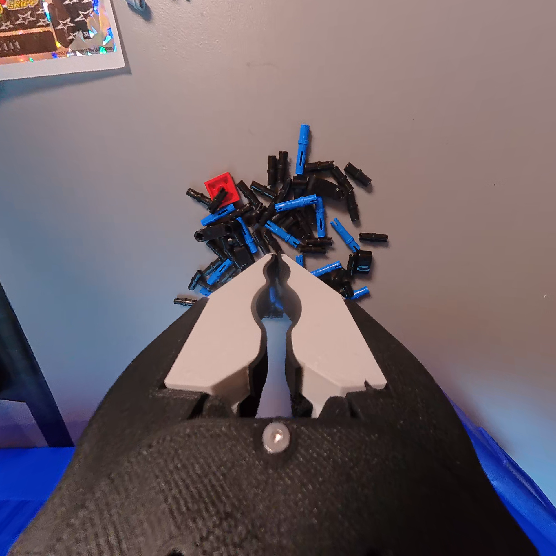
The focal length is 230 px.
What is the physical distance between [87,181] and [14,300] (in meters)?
0.129

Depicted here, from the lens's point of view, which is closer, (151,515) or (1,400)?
(151,515)

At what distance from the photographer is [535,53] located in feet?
0.346

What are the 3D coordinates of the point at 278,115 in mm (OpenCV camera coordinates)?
(0, -87, 124)

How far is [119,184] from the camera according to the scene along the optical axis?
145 millimetres

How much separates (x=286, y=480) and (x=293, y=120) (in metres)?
0.147

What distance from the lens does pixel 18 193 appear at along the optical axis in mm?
153

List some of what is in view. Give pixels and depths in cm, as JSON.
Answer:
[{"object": "grey table", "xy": [421, 120], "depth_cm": 11.9}, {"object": "red square plate", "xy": [221, 189], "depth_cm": 13.3}]

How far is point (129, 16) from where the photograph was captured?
11.3cm

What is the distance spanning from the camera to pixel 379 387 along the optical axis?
6.4 centimetres

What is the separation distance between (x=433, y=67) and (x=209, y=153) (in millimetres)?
120

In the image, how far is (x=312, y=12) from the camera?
107 mm

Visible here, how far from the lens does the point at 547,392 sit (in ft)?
0.580

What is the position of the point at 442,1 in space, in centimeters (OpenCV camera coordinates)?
(7.2, -12.1, 10.2)

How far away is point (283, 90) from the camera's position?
120 millimetres

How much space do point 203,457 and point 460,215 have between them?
16.6 cm

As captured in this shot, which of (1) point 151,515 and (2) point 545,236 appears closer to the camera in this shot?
(1) point 151,515

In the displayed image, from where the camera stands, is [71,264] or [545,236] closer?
[545,236]
